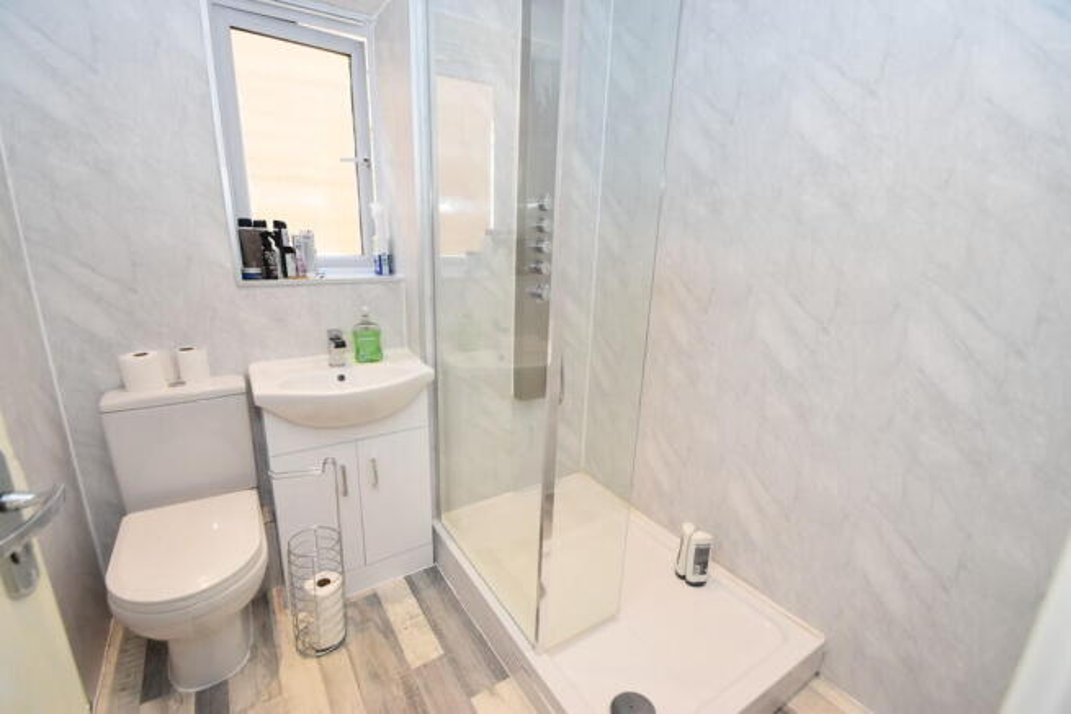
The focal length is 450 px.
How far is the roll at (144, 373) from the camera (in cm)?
147.2
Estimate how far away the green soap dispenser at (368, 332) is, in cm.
177.8
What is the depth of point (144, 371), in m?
1.42
